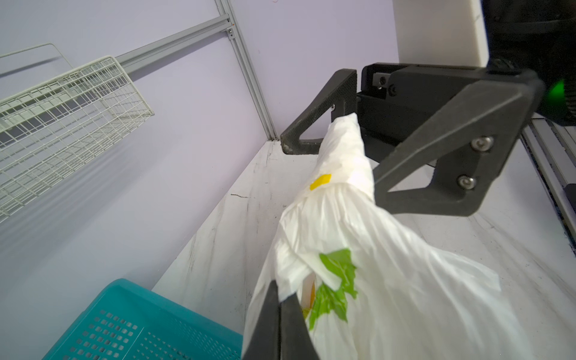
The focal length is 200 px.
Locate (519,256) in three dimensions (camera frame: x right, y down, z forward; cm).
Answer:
(36.4, 11.3, 31.0)

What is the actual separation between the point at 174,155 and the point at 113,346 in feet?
1.233

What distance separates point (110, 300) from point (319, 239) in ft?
1.554

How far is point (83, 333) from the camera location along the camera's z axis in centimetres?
34.1

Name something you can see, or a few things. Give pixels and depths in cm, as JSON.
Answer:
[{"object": "knot", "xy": [299, 249], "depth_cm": 8.3}]

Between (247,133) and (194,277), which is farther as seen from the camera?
(247,133)

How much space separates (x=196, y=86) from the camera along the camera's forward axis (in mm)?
560

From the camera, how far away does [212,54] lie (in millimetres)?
594

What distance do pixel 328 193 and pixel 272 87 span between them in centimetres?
70.7

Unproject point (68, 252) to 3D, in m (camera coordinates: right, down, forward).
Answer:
(-0.390, 0.129, 0.368)

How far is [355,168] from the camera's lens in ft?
0.286

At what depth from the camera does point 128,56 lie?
1.318 ft

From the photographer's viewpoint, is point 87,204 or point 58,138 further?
point 87,204

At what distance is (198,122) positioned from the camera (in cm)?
57.1

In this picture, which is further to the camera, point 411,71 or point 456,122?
point 411,71

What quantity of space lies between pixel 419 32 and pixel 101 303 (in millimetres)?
554

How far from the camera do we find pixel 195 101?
55.9cm

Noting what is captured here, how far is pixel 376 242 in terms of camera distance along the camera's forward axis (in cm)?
7.5
